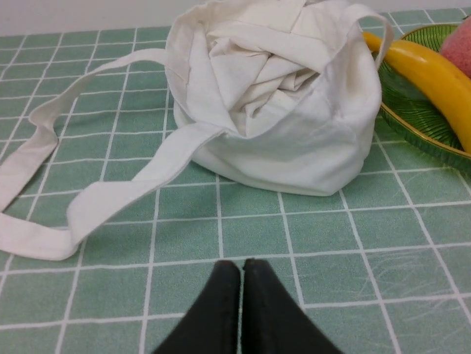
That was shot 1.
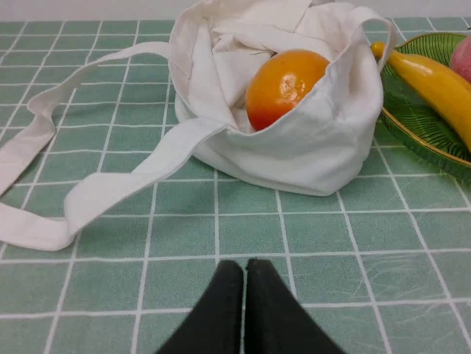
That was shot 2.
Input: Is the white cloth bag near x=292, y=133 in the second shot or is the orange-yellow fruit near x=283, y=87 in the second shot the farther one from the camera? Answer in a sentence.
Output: In terms of distance to the camera, between the white cloth bag near x=292, y=133 in the second shot and the orange-yellow fruit near x=283, y=87 in the second shot the larger belongs to the orange-yellow fruit.
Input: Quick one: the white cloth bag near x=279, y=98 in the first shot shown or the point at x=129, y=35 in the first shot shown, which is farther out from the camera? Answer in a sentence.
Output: Looking at the point at x=129, y=35 in the first shot shown and the white cloth bag near x=279, y=98 in the first shot shown, the one further back is the point at x=129, y=35 in the first shot shown.
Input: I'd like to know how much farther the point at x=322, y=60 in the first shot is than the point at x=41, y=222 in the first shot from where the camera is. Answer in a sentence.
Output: Along the optical axis, the point at x=322, y=60 in the first shot is offset behind the point at x=41, y=222 in the first shot by 8.0 centimeters.
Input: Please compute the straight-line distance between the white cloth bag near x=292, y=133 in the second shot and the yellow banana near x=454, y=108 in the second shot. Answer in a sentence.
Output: The white cloth bag near x=292, y=133 in the second shot and the yellow banana near x=454, y=108 in the second shot sit about 18.0 centimeters from each other.
